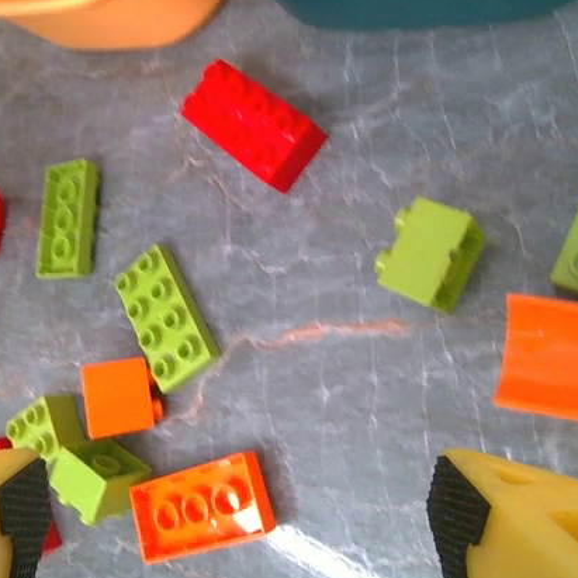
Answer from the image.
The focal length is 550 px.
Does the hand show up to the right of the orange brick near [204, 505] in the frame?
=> yes
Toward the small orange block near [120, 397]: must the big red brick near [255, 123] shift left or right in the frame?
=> left
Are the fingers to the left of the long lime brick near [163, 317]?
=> no
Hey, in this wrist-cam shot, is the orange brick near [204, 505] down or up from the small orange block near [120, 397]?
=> down
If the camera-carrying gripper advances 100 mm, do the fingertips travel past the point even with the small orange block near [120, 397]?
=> no
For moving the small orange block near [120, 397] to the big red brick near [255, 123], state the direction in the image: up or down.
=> up
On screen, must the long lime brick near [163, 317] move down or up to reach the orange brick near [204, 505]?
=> down
